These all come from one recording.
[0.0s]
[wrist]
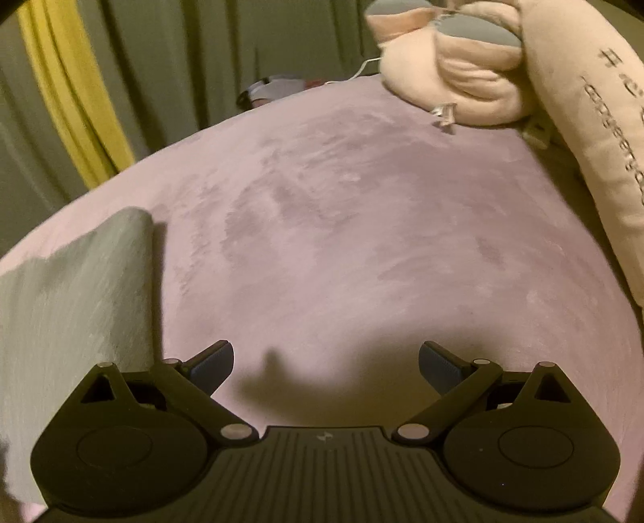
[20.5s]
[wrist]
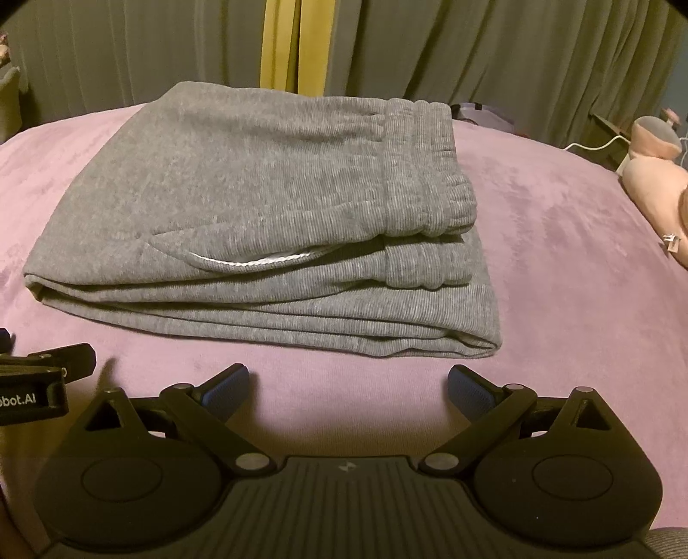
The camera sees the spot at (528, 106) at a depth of 89.9 cm.
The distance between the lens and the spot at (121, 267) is 13.4 cm.
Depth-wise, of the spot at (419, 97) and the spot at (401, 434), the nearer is the spot at (401, 434).
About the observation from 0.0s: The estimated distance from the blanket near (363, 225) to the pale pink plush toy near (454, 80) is 22.2 cm.
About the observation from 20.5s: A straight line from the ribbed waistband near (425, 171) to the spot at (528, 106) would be 114.0 cm long.
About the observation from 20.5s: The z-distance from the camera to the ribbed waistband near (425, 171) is 16.7 cm.
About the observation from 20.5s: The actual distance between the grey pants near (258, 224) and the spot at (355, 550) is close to 13.8 cm.
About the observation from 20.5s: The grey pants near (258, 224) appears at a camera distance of 14.5 cm.
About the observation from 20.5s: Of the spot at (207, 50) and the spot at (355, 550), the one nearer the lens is the spot at (355, 550).
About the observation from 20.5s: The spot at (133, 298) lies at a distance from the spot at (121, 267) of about 2.1 cm.
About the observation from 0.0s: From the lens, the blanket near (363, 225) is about 25.3 cm away.
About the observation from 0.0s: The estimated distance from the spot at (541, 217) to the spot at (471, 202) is 7.9 cm.
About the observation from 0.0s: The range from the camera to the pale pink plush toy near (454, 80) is 27.7 cm.
